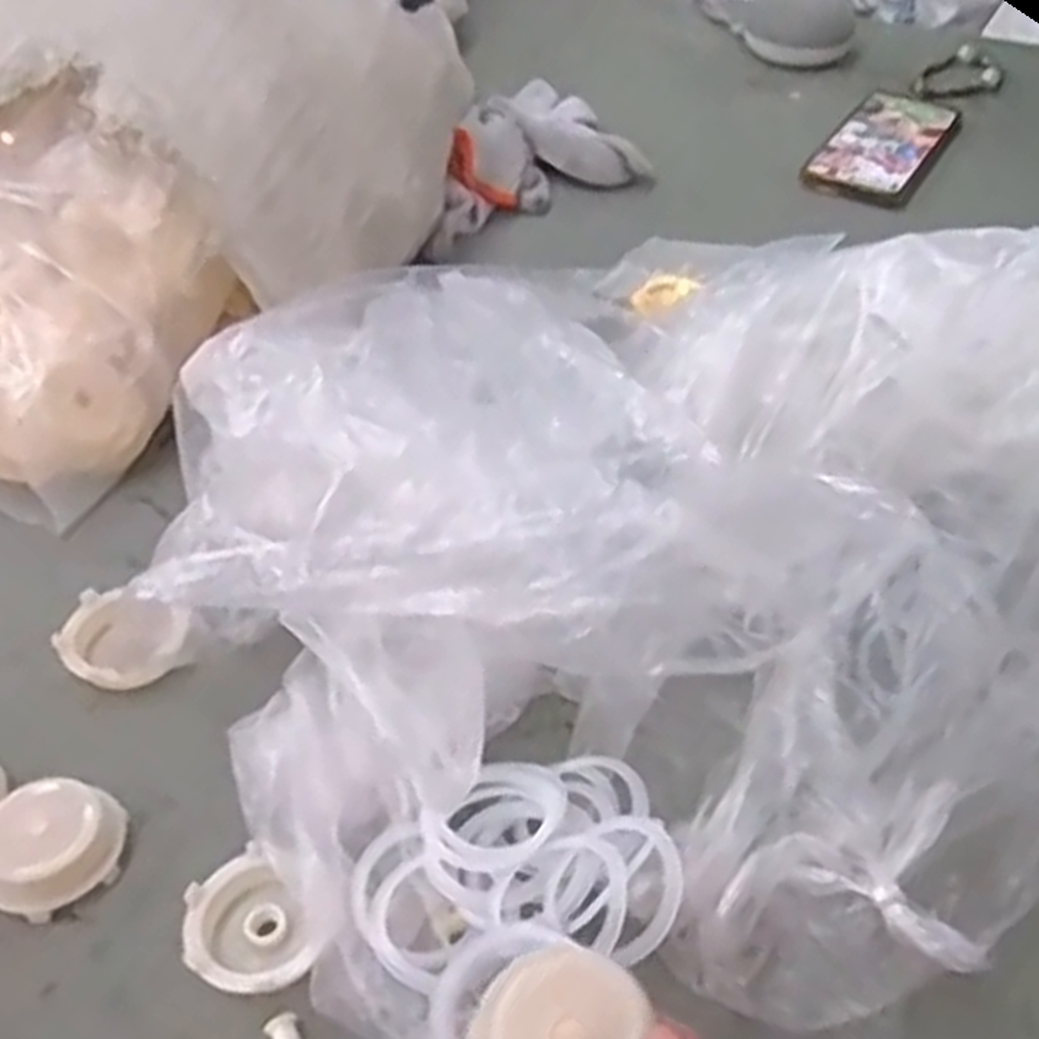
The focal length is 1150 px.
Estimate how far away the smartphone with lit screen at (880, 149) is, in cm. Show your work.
Endpoints: (801, 176), (960, 114)
True span ≈ 13.0 cm
Span in pixels = √((960 - 801)² + (176 - 114)²) = 171 px
Distance = focal length × true span / span in pixels = 1150 × 13.0 / 171 = 87.4 cm
